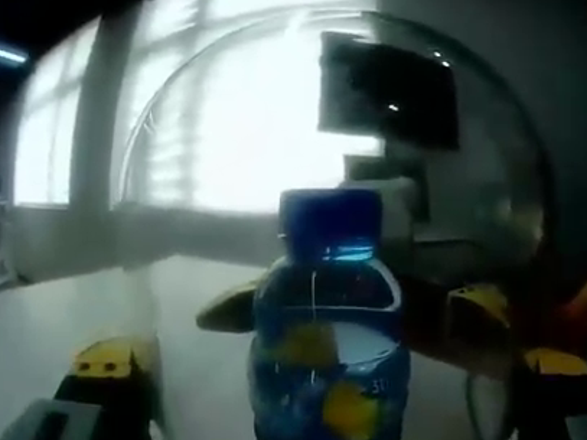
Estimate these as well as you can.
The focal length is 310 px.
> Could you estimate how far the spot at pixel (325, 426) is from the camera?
around 80 mm
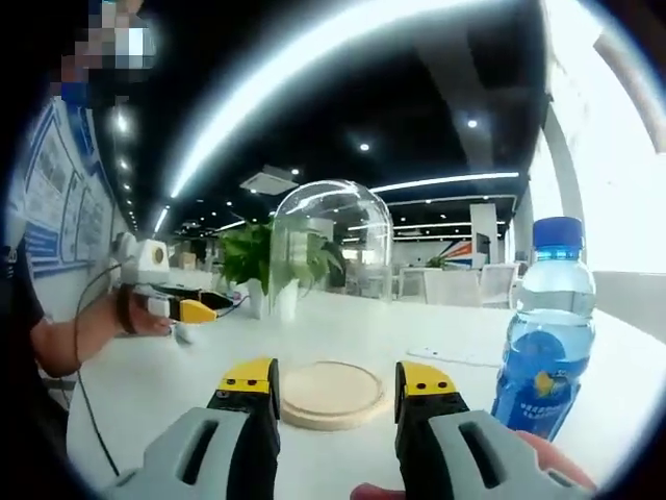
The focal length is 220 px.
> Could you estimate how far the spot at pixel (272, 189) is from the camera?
around 4157 mm
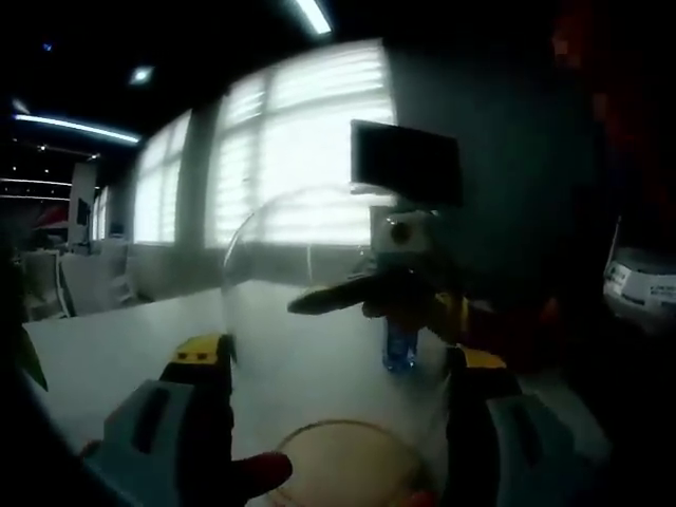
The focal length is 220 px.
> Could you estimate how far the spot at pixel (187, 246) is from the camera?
around 1998 mm
